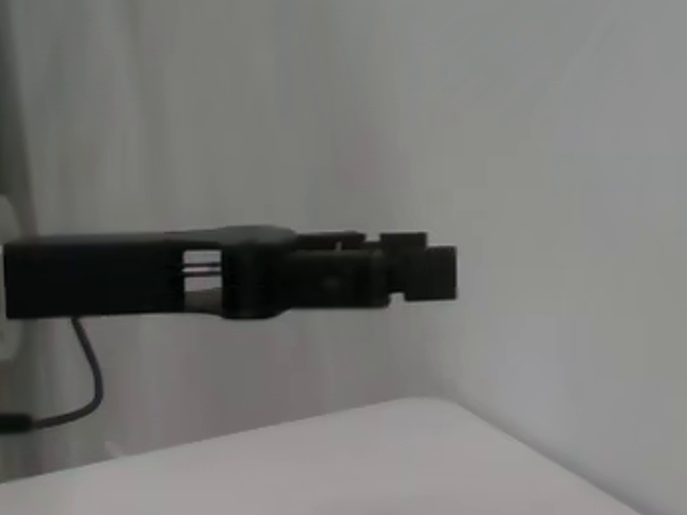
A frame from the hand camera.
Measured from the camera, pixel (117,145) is 139.5 cm away.
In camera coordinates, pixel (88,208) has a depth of 152.3 cm.
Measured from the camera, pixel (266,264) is 32.3 cm away.
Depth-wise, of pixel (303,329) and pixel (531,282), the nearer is pixel (531,282).
